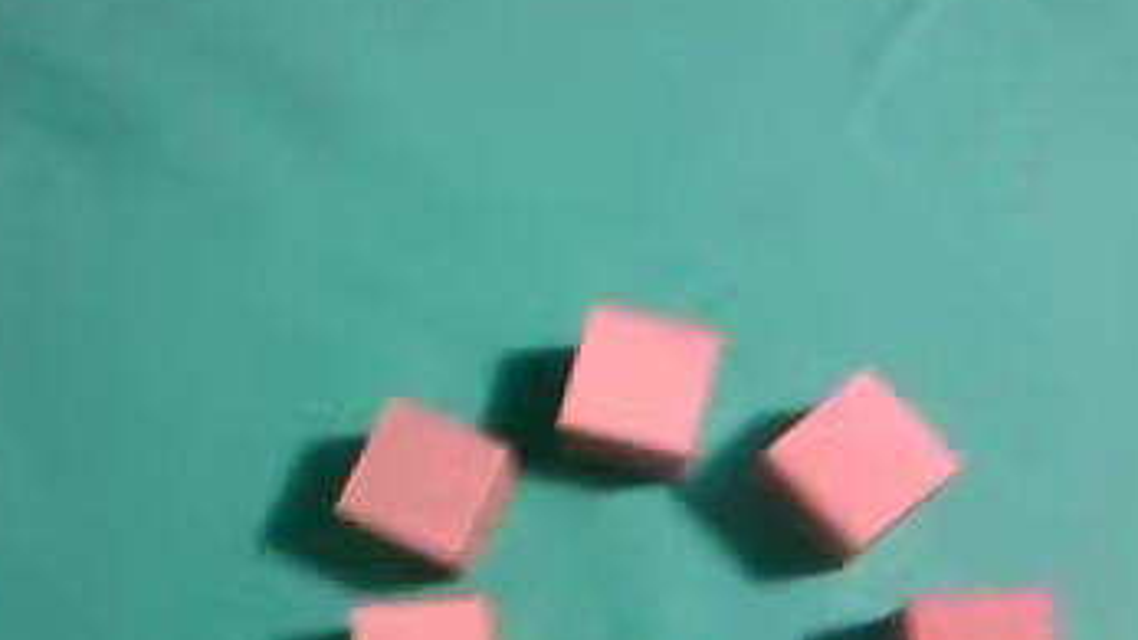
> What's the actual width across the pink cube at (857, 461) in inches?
1.2 inches
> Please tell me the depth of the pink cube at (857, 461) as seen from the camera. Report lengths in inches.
14.1 inches
